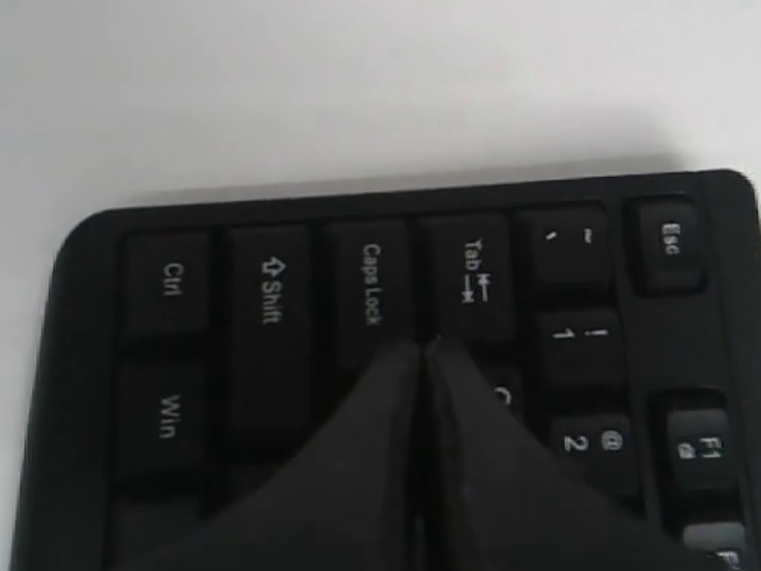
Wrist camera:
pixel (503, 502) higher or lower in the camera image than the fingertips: lower
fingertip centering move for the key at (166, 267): 5 centimetres to the left, 2 centimetres up
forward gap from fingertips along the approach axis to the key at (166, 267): 3 centimetres
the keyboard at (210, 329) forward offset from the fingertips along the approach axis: 2 centimetres
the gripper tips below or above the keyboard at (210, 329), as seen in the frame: below
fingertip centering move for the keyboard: 4 centimetres to the left, 1 centimetre up
